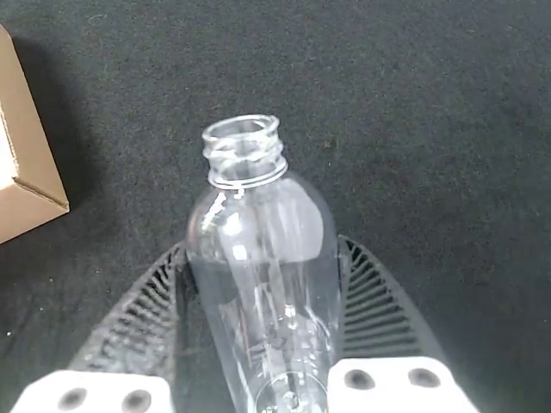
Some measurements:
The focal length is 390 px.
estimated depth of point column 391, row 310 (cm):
9.6
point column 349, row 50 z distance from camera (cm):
25.9
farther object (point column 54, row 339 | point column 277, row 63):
point column 277, row 63
